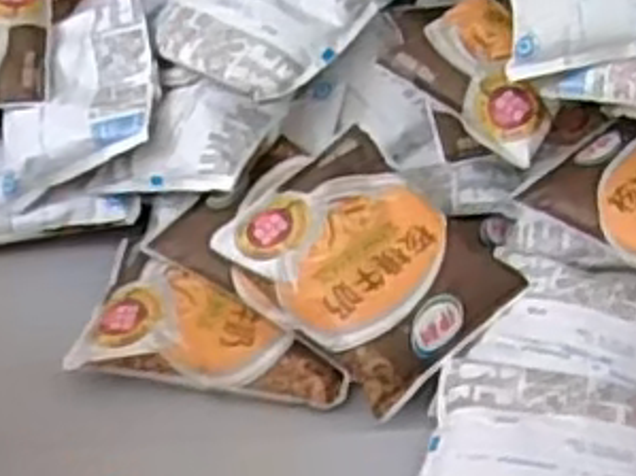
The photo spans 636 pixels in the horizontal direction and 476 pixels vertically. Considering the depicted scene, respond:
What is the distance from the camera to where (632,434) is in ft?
1.689

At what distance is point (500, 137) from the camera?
60.1 cm

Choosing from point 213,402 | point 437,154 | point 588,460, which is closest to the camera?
point 588,460

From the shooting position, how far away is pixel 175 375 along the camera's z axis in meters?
0.578

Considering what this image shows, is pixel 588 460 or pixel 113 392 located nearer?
pixel 588 460

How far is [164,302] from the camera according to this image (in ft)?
1.955

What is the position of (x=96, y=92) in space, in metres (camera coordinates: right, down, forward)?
(-0.119, -0.079, 0.666)

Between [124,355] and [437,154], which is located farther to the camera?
[437,154]

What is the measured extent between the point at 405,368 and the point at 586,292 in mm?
94

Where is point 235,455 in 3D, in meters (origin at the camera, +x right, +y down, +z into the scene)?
(-0.035, 0.094, 0.544)

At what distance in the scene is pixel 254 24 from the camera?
65.7 centimetres

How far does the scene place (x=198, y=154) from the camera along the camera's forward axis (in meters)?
0.626

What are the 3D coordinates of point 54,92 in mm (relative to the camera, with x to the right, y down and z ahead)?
(-143, -80, 675)

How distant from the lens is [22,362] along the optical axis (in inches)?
22.67

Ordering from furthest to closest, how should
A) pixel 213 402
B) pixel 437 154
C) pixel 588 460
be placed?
1. pixel 437 154
2. pixel 213 402
3. pixel 588 460

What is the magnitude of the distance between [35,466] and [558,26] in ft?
0.992

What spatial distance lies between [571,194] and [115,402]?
232mm

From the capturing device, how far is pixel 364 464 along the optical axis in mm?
535

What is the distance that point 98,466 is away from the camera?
537 mm

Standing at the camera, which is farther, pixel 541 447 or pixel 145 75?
pixel 145 75

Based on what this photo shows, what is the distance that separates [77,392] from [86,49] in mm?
210

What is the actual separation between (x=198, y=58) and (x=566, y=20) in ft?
0.677

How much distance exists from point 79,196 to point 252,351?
14.3 centimetres
